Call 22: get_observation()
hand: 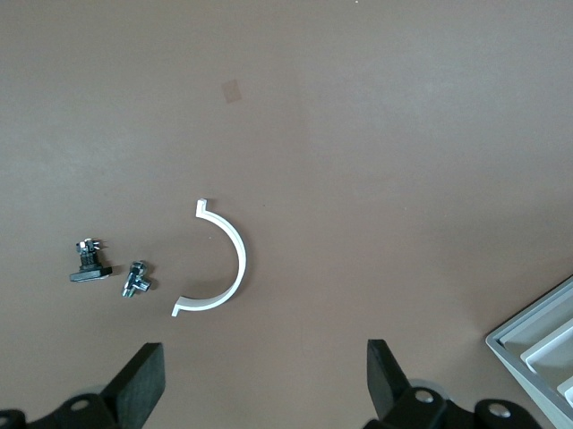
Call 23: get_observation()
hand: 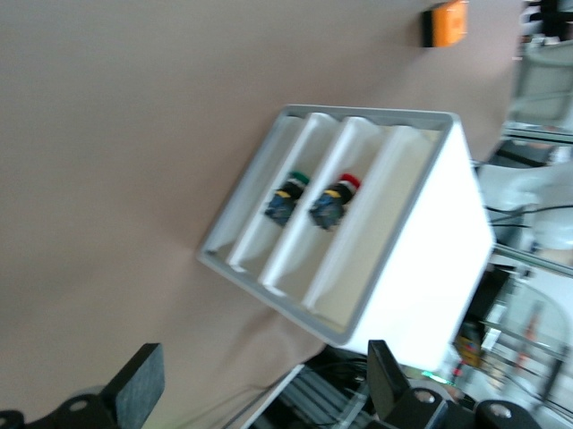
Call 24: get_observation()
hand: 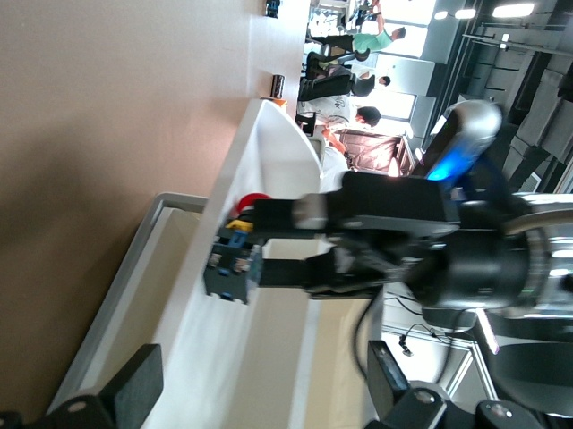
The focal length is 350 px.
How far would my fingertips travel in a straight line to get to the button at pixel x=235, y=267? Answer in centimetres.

approx. 7 centimeters

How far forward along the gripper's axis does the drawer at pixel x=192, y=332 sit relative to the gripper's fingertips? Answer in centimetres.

approx. 6 centimeters

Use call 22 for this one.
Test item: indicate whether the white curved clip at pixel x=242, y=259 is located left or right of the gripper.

left

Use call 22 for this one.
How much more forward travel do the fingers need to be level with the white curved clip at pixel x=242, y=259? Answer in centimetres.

approx. 38 centimeters

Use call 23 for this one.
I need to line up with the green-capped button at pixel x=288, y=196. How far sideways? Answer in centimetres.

right 1 centimeter

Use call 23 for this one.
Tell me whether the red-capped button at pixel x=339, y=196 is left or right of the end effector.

right

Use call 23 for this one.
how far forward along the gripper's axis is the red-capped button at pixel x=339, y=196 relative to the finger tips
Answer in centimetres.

approx. 29 centimeters

